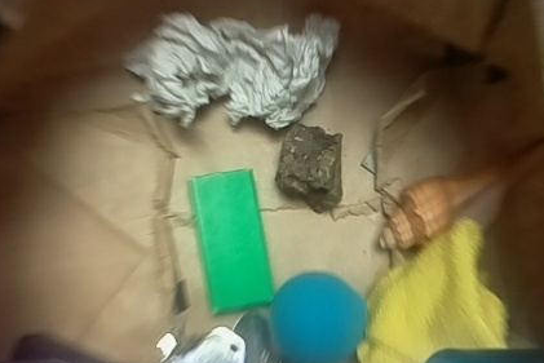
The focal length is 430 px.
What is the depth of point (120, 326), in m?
0.203
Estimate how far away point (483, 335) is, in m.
0.151
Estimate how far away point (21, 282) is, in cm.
20.2
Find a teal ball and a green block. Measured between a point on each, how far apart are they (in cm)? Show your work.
Teal ball: pixel (319, 322), depth ≈ 17.8 cm
Green block: pixel (231, 240), depth ≈ 19.4 cm
Difference across the image ≈ 5.0 cm
Depth difference = 19.4 - 17.8 = 1.6 cm
Total distance = √(difference across the image² + depth difference²) = √(5.0² + 1.6²) = 5.2 cm
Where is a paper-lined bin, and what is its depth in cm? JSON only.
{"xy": [44, 246], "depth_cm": 20.4}
